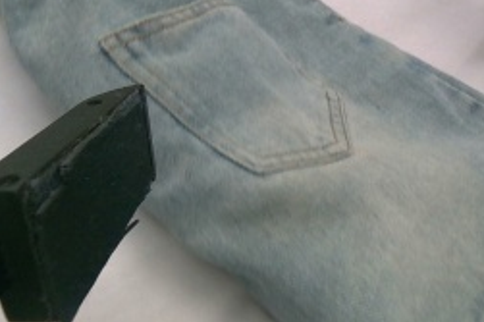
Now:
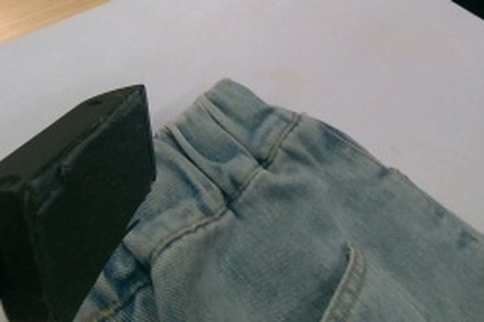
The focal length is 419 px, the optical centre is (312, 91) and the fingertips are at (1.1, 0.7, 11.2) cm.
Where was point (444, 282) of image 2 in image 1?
[309, 43]
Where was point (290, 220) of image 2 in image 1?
out of view
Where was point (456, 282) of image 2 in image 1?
[320, 45]
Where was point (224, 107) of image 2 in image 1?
out of view
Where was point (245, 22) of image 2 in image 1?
out of view
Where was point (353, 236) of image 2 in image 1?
[233, 2]
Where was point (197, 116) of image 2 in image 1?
out of view
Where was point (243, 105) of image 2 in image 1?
out of view
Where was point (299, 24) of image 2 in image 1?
out of view
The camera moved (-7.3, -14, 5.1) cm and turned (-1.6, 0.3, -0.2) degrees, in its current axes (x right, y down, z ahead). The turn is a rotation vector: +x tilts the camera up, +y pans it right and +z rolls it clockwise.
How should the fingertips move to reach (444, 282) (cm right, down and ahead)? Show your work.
Same point in image 1: (309, 43)
Lens distortion: small
With the camera's turn undone = (309, 43) rotated by (1.6, -0.3, 0.2) degrees = (307, 31)
Disparity in y = 31 - 282 = -251 px
Pixels from centre = 31 - 91 = -60 px
Depth = (focal length * move down - pixels from centre * move ahead) / disparity = (419 * (-14) - (-60) * 5.1) / (-251) = (-5866 - (-306)) / (-251) = -5560 / (-251) = 22.2 cm
Right of the camera = (x - centre x) * depth / focal length = (444 - 312) * 22.2 / 419 = 7.0 cm
Down from the camera = (y - centre y) * depth / focal length = (282 - 91) * 22.2 / 419 = 10.1 cm
Offset = (right, down, depth) - fingertips = (7.0, 10.1, 22.2) - (1.1, 0.7, 11.2) = (5.9, 9.4, 11.0) cm
Between the fingers? no
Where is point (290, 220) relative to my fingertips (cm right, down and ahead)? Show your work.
Same point in image 1: out of view, so can't triangulate
Estimated depth ≈ 19.8 cm
Right of the camera = (x - centre x) * depth / focal length = (290 - 312) * 19.8 / 419 = -1.0 cm
Down from the camera = (y - centre y) * depth / focal length = (220 - 91) * 19.8 / 419 = 6.1 cm
Offset = (right, down, depth) - fingertips = (-1.0, 6.1, 19.8) - (1.1, 0.7, 11.2) = (-2.1, 5.4, 8.6) cm
Between the fingers? no
